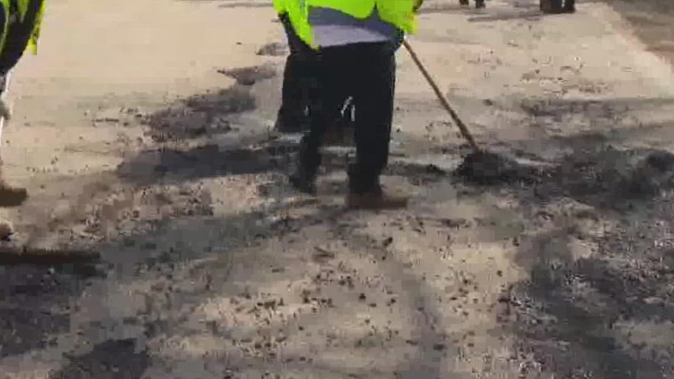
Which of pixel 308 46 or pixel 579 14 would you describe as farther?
pixel 579 14

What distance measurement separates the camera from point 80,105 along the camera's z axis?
9.27m

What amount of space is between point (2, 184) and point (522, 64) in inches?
261

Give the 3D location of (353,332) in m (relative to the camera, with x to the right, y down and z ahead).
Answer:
(0.06, 0.56, 4.71)

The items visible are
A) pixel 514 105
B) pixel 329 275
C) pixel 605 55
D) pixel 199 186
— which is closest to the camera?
pixel 329 275

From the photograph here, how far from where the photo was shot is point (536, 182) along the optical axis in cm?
716

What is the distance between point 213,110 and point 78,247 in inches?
140

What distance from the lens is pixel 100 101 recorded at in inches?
371

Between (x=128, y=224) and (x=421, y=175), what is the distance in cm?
199

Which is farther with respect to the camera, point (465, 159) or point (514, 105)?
point (514, 105)

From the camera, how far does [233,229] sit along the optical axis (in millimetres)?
6059

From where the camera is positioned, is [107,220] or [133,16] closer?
[107,220]

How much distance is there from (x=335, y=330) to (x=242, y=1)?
13146 millimetres

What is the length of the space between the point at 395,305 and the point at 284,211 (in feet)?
4.97

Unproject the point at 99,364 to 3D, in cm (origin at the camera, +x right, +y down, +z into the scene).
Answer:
(-85, 62, 431)

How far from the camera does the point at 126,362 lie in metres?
4.33

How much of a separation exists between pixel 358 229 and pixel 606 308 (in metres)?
1.47

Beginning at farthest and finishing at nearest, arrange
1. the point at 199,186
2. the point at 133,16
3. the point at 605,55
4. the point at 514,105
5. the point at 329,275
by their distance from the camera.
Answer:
the point at 133,16 > the point at 605,55 > the point at 514,105 > the point at 199,186 > the point at 329,275

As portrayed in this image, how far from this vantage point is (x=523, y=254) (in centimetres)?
579

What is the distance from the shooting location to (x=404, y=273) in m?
5.46

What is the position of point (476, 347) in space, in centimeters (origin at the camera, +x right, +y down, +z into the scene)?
(53, 60, 461)

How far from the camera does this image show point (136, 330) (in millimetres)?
4657

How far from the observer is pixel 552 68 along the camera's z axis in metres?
11.7
